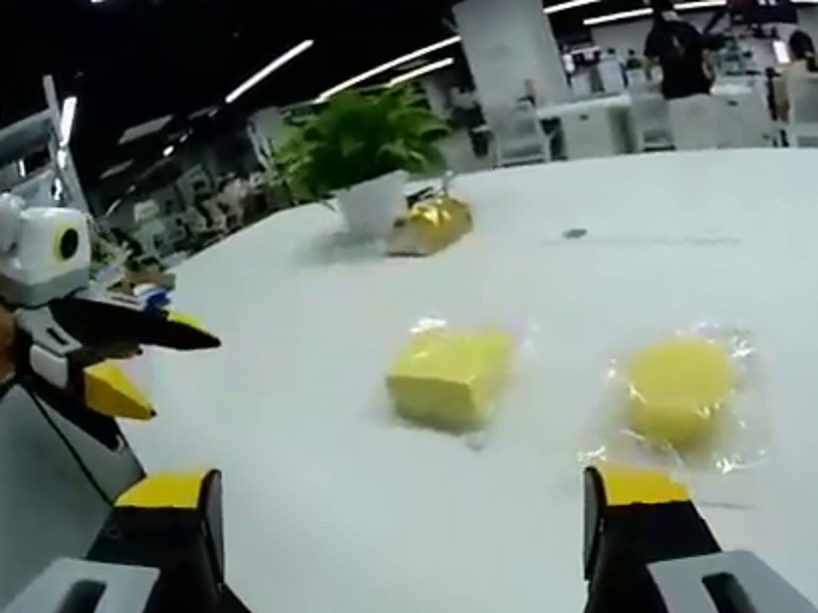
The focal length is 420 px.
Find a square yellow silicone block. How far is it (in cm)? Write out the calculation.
Position in the image: (445, 380)
Endpoints: (387, 377), (503, 381)
Apparent size = sqrt((503 - 387)^2 + (381 - 377)^2) = 116 px
Physical size: about 9.3 cm
Depth = focal length * physical size / apparent size = 420 * 9.3 / 116 = 33.7 cm
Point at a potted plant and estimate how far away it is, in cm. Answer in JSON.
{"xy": [356, 154], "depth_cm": 81.8}
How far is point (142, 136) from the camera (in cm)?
460.8
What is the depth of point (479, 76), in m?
4.812
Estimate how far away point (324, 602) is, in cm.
19.7
